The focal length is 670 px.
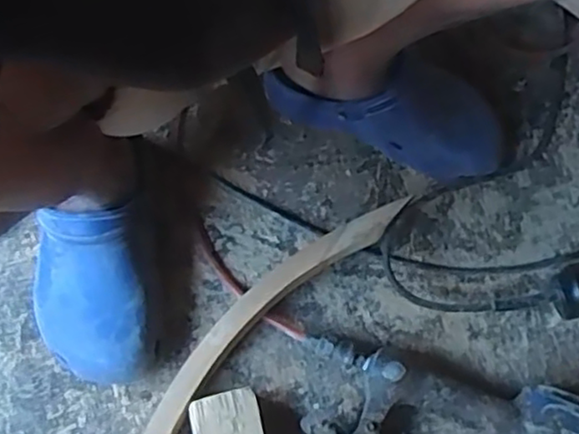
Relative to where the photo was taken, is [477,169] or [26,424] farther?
[477,169]

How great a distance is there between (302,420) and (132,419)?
0.503 feet

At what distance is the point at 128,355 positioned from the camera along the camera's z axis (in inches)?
22.39

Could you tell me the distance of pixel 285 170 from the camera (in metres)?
0.706

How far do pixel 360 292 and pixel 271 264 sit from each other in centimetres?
9.2

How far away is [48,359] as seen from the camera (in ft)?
2.022

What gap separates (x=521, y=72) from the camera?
763mm

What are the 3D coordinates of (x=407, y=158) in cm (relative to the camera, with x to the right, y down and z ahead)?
(12.2, -6.0, 69.0)

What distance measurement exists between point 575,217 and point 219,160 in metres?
0.379

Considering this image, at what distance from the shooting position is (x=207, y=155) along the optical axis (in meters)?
0.706

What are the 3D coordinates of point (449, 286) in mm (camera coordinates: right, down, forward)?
(160, 70, 660)

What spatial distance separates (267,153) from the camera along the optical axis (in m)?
0.710

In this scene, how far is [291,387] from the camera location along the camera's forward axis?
61.4 centimetres

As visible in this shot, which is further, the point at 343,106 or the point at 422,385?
the point at 343,106

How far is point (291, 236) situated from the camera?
676mm

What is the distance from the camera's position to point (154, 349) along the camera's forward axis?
1.928ft

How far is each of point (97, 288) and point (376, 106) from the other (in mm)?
311

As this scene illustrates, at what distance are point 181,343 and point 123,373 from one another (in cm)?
7.0

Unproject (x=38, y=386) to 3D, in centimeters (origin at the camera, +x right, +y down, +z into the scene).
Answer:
(-22.8, 15.5, 60.5)

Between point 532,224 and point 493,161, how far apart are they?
82 mm

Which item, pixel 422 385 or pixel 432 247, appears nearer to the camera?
pixel 422 385
